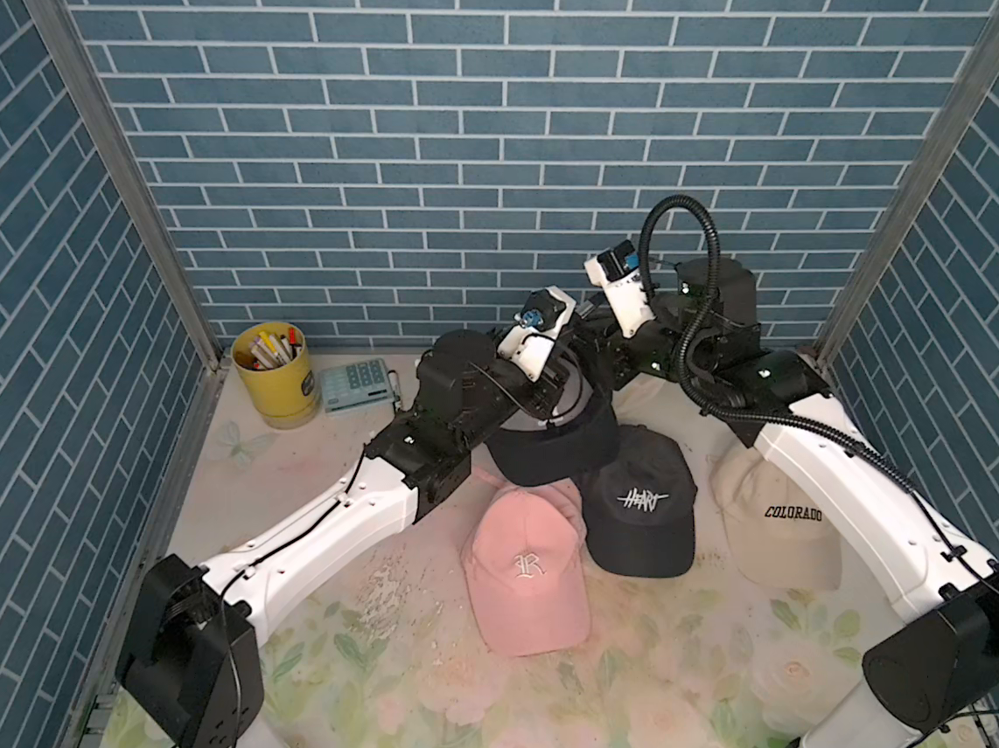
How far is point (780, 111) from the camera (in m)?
0.92
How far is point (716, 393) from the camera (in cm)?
56.8
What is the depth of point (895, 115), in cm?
92.4
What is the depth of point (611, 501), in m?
0.97
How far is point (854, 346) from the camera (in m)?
1.20
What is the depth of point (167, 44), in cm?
84.3
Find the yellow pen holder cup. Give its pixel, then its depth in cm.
(273, 360), 107.8 cm
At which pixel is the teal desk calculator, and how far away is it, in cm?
(345, 387), 114.9 cm
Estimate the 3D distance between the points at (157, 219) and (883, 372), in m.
1.23
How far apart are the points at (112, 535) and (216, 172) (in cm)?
56.7
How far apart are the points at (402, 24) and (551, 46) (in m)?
0.19
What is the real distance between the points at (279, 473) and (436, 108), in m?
0.62
